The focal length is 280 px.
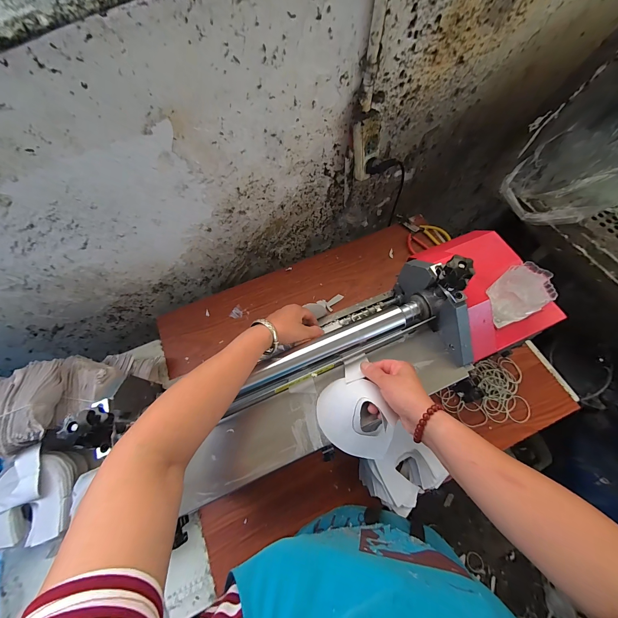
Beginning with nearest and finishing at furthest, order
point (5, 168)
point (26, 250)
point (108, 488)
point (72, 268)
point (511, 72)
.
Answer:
1. point (108, 488)
2. point (5, 168)
3. point (26, 250)
4. point (72, 268)
5. point (511, 72)

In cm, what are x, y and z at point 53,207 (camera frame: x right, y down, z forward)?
(-45.2, -17.9, 48.8)

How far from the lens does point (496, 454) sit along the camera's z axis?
0.968 ft

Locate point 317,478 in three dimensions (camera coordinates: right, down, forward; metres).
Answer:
(0.017, 0.346, 0.565)

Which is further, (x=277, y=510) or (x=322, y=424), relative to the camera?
(x=277, y=510)

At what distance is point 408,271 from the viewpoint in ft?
1.63

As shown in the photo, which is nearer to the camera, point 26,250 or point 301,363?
point 301,363

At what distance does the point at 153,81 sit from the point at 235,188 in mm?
231

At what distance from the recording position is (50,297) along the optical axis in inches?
25.37

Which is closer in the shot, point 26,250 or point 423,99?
point 26,250

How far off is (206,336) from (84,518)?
1.646 ft

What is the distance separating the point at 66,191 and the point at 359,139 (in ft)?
1.86

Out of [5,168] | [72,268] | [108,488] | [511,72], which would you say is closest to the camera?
[108,488]

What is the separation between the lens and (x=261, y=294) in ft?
2.43

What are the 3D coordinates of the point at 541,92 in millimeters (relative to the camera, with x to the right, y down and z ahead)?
(679, -633, 806)

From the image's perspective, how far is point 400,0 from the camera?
1.516ft

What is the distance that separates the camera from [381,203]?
90.5cm

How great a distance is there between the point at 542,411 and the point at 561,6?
0.88 meters

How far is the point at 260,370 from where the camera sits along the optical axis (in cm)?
43.2

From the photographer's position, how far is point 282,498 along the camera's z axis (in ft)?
1.81

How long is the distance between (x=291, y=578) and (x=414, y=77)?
0.83 m

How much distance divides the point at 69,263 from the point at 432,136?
94.4 centimetres

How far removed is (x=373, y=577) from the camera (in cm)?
21.8
